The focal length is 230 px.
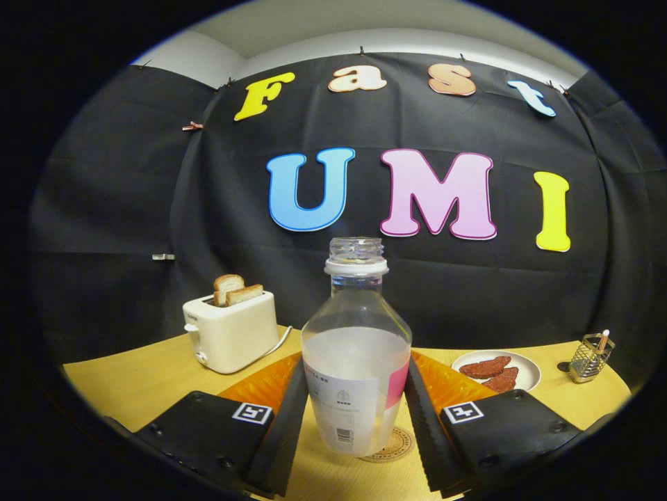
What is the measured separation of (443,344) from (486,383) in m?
0.304

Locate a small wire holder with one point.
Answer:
(590,358)

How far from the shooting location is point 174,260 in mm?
961

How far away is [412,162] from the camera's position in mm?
609

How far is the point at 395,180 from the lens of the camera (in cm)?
62.9

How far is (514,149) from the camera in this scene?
1.597 feet

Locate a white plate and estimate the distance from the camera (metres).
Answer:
(528, 372), 0.269 metres

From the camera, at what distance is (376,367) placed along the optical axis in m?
0.093

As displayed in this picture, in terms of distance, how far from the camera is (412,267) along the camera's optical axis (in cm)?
61.9

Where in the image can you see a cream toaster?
(233, 337)

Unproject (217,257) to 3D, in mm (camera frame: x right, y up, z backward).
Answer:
(-513, -31, -910)

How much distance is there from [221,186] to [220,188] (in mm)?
12

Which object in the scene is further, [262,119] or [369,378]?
[262,119]

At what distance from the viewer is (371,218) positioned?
65.9 centimetres

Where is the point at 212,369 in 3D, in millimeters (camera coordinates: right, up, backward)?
(-281, -295, -387)

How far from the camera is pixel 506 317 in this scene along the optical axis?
51.4 centimetres

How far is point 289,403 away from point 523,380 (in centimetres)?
47.8

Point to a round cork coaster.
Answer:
(397, 445)

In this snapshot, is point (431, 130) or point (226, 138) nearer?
point (431, 130)

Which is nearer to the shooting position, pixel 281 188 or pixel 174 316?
pixel 281 188

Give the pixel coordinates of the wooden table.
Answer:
[132, 383]

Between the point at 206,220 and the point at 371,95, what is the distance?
90.3 cm
